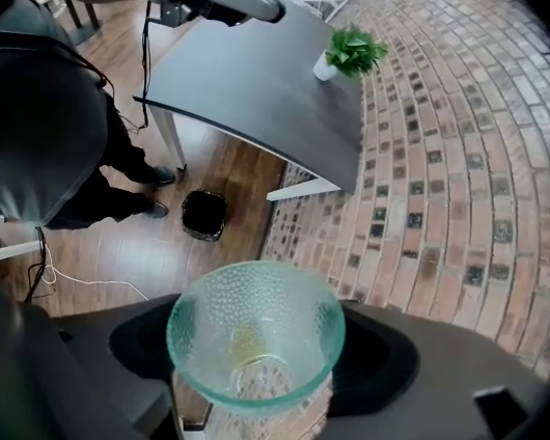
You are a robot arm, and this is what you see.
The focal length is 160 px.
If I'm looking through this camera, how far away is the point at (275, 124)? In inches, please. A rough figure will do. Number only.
17
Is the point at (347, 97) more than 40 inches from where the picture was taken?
no
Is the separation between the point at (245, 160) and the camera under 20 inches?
no
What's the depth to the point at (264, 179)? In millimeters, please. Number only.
1223
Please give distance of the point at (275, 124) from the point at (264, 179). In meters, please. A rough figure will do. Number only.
0.80
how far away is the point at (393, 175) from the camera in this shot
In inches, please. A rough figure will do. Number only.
18
